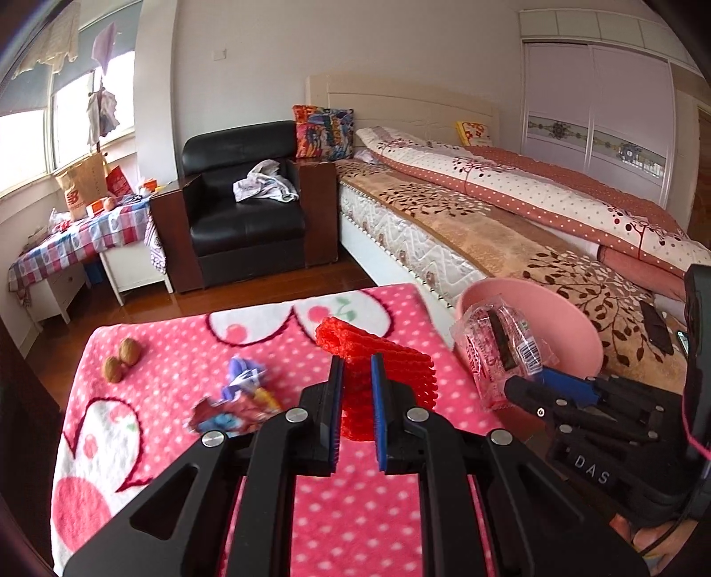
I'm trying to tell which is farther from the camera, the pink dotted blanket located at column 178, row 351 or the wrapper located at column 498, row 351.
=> The pink dotted blanket
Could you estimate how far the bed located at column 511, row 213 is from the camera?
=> ~70.7 cm
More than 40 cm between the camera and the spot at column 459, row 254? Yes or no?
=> Yes
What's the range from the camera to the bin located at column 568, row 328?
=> ~32.9 cm
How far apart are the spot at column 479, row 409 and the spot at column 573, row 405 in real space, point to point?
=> ~13.7 cm
